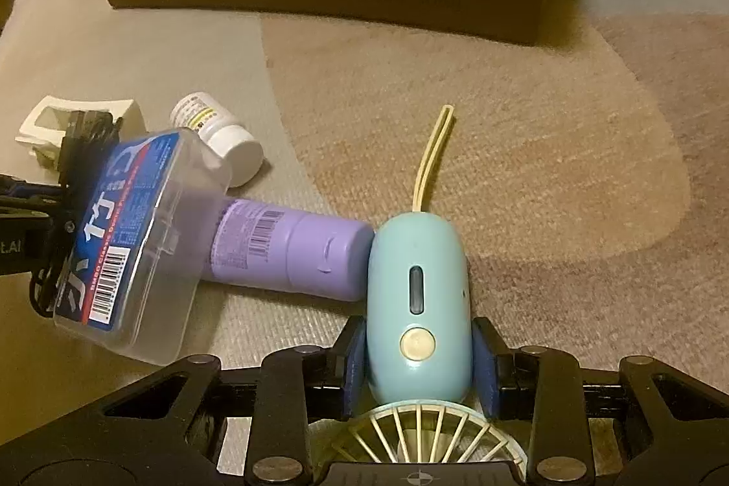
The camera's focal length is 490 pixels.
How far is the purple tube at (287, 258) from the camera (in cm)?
17.3
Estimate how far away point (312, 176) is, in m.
0.21
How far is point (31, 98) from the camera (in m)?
0.27
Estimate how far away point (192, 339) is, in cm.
16.9
